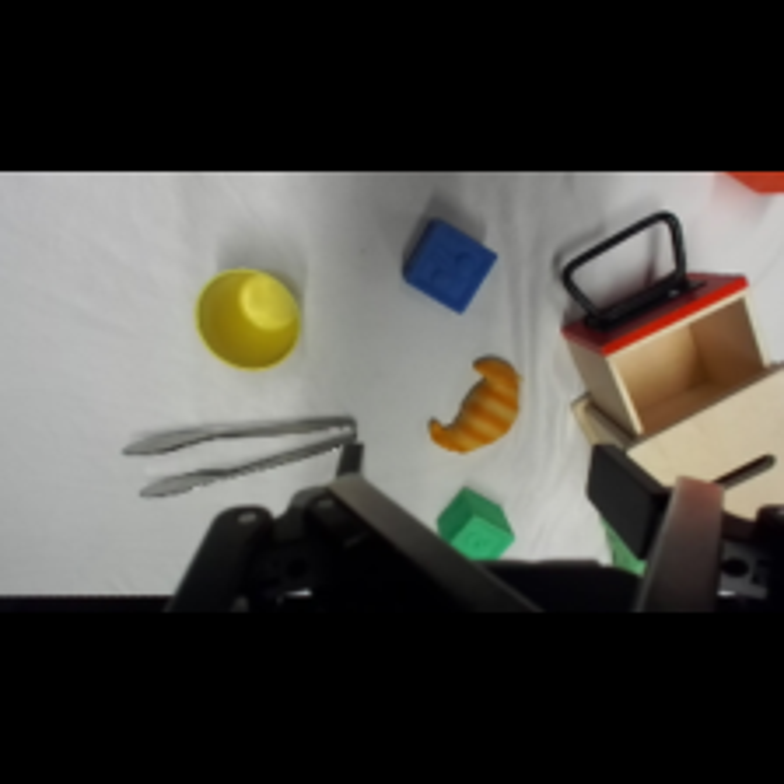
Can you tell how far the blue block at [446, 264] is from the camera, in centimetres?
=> around 35.1cm
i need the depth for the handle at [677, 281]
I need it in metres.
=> around 0.368m
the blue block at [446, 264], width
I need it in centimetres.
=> around 5.9cm
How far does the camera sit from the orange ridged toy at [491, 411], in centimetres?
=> around 42.9cm
